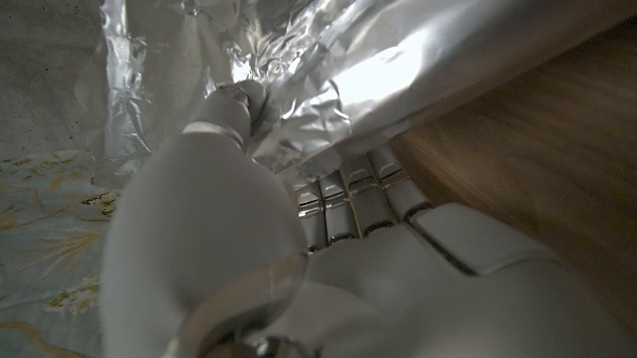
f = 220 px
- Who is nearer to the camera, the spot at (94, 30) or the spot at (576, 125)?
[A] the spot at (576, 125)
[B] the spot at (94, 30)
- [A]
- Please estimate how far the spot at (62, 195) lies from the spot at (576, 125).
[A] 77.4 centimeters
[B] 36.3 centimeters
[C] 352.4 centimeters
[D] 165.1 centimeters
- [A]
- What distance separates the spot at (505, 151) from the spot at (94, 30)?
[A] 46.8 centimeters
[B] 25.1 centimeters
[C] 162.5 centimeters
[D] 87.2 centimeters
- [D]
